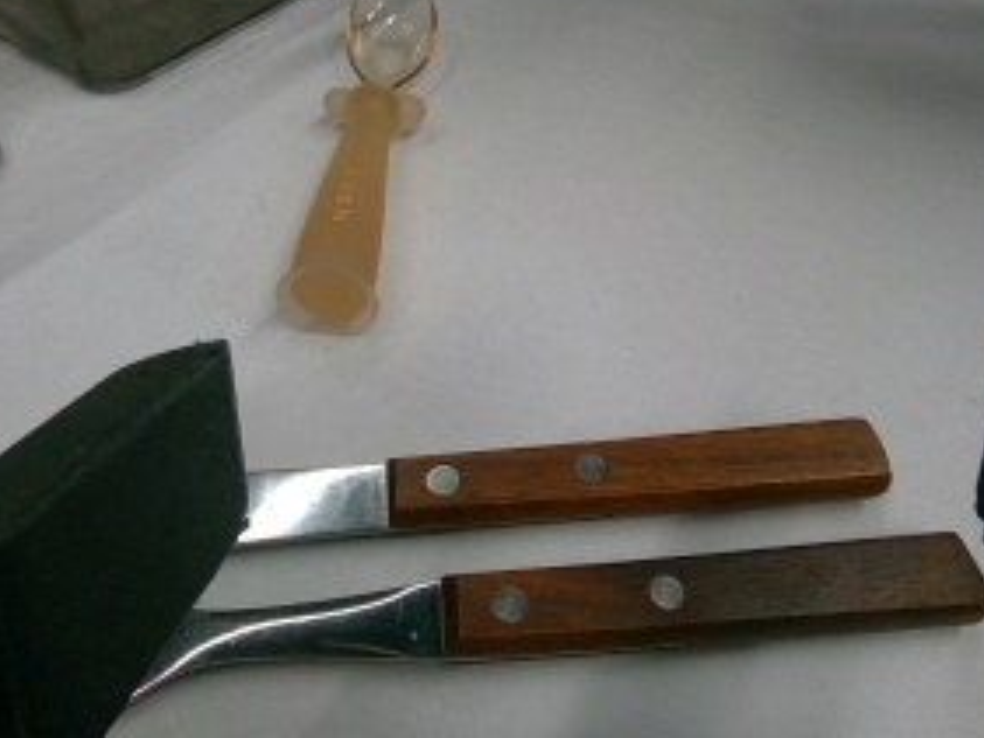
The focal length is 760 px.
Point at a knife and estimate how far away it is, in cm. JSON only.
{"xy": [891, 582], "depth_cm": 13.4}
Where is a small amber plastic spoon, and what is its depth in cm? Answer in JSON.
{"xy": [327, 288], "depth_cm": 16.1}
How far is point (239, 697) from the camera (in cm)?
11.8
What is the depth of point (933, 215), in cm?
22.8
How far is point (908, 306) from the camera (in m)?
0.199
